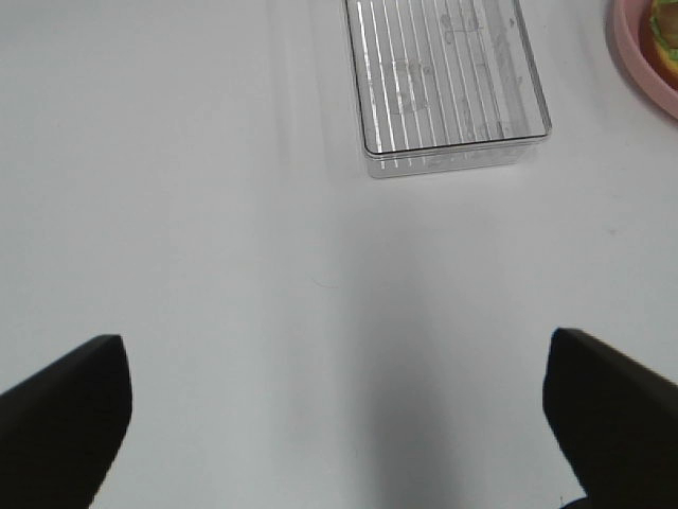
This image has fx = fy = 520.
1. Tell me the distance from the camera to the spot at pixel (560, 112).
42.5 centimeters
2. depth check: the spot at pixel (625, 461) vs the spot at pixel (569, 83), which is farther
the spot at pixel (569, 83)
3. The spot at pixel (66, 319) or the spot at pixel (42, 387), farther from camera?
the spot at pixel (66, 319)
